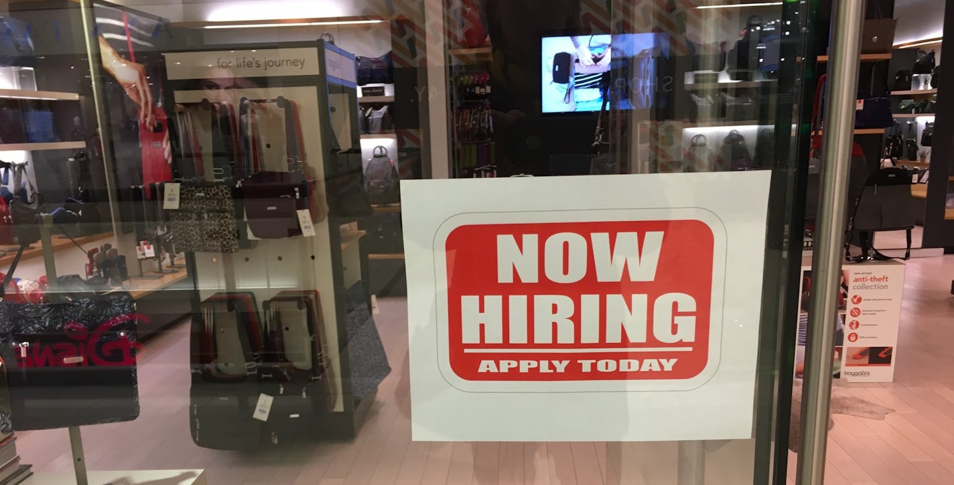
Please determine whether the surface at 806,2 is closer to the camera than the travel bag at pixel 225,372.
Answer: Yes
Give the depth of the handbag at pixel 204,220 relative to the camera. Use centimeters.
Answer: 218.7 cm
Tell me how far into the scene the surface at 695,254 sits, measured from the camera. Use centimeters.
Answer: 104.0 cm
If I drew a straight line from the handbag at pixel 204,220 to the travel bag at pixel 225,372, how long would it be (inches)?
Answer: 19.5 in
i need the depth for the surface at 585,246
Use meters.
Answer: 1.038 m
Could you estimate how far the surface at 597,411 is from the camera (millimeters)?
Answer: 1096 mm
